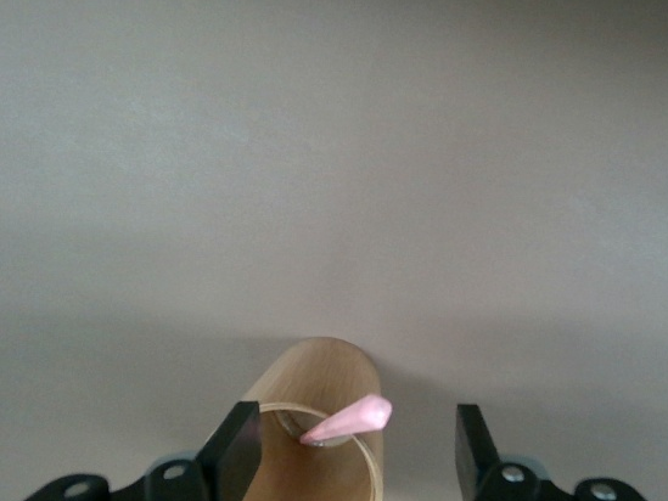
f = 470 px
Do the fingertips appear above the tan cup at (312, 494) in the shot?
yes
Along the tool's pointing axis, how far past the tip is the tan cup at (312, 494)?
8.4 cm
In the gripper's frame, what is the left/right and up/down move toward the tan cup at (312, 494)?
left by 3.2 cm, then down by 8.2 cm
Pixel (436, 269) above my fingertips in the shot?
yes
